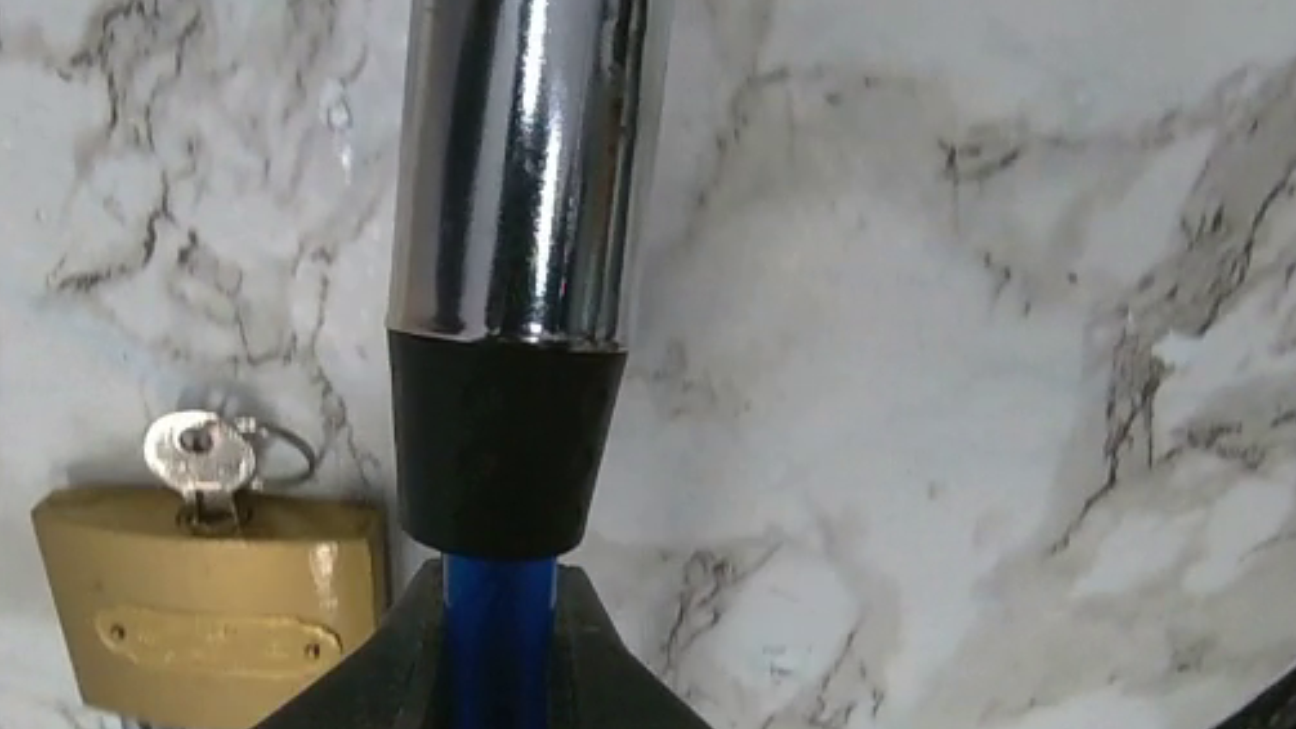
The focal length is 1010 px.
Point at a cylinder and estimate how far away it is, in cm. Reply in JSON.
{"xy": [537, 37], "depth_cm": 8.4}
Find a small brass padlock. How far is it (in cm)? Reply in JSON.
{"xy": [204, 601], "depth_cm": 19.3}
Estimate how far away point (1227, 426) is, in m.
0.179
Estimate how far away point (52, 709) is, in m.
0.235
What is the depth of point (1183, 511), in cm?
18.8
